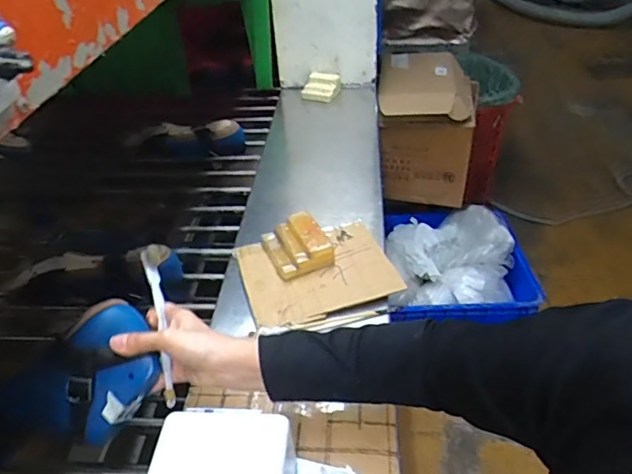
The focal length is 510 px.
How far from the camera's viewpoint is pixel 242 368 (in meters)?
0.49

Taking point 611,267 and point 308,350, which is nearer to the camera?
point 308,350

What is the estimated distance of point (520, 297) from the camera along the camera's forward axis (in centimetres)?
142.5

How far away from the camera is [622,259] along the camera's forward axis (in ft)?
6.51

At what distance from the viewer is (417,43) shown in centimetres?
238.7

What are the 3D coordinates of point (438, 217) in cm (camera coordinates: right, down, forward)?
(38.8, -6.2, 161.1)

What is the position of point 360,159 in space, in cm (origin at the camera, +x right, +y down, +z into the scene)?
(9.3, -16.2, 105.2)

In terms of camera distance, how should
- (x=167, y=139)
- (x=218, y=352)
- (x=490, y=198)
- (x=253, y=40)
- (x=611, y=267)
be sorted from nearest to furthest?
(x=218, y=352), (x=167, y=139), (x=253, y=40), (x=611, y=267), (x=490, y=198)

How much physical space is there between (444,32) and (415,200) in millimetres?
1216

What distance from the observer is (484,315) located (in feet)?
4.42

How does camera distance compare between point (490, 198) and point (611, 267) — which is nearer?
point (611, 267)

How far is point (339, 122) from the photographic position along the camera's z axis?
3.948 ft

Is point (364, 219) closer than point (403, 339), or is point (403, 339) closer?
point (403, 339)

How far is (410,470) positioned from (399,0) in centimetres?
188.6

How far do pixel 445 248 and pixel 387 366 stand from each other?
1054mm

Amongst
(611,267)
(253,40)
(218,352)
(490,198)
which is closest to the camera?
(218,352)

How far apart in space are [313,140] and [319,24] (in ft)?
1.07

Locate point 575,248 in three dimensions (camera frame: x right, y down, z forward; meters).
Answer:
(1.038, 0.047, 2.033)

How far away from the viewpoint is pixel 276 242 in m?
0.77

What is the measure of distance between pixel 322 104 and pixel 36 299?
769 millimetres

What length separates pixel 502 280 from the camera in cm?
141.0

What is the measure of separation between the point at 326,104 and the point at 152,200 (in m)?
0.48

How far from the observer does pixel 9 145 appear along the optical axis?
118.1cm
